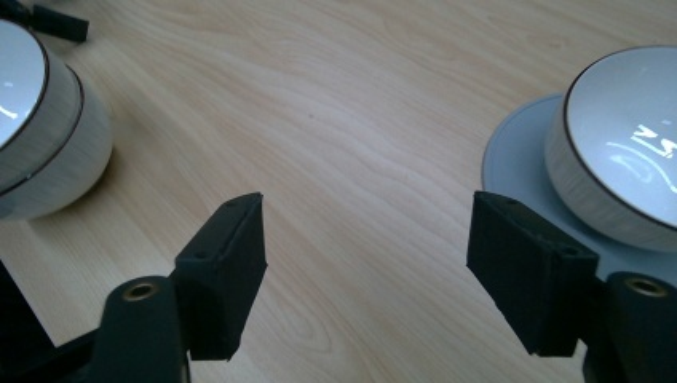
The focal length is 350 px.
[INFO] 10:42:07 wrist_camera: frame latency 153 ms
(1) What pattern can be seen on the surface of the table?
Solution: The table has a light wood-grain pattern.
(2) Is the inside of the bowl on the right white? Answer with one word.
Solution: Yes
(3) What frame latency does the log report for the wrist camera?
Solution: The log reports a frame latency of 153 ms.
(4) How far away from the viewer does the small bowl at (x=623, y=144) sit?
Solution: 0.178 m.
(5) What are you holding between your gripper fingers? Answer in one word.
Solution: Nothing
